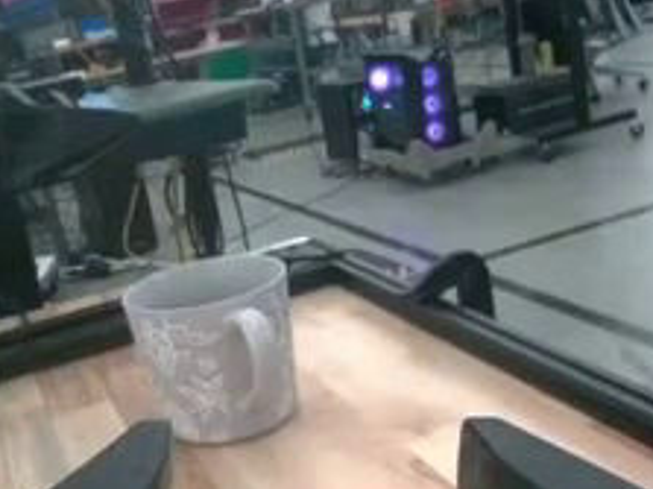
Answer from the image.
Prompt: Report the depth value at the spot at pixel 203,42. I need it in millimeters. Use a full sentence.
Response: The spot at pixel 203,42 has a depth from the camera of 5375 mm.

Prompt: The spot at pixel 183,323 or the spot at pixel 613,212, farther from camera? Use a full sentence.
Response: Measured from the camera, the farther of the spot at pixel 183,323 and the spot at pixel 613,212 is the spot at pixel 613,212.

Prompt: What depth would a depth sensor at the camera report for the spot at pixel 36,481? I need it in millimeters. Use a full sentence.
Response: The spot at pixel 36,481 is at a depth of 556 mm.

Prompt: Please tell me the depth of the spot at pixel 590,478 as seen from the camera. I need it in millimeters. Use a full sentence.
Response: From the viewpoint of this photo, the spot at pixel 590,478 is 88 mm away.

Prompt: Checking: how far is the spot at pixel 21,150 from my camera right now? I need it in millimeters. Use a full sentence.
Response: The spot at pixel 21,150 has a depth from the camera of 599 mm.

Prompt: Estimate depth: the spot at pixel 443,71. I need it in millimeters. Use a full sentence.
Response: Measured from the camera, the spot at pixel 443,71 is 4610 mm away.

Prompt: What distance separates the spot at pixel 36,481 from the spot at pixel 203,42? I need it in millimeters. Use a full sentence.
Response: The 3D distance between the spot at pixel 36,481 and the spot at pixel 203,42 comes to 5014 mm.

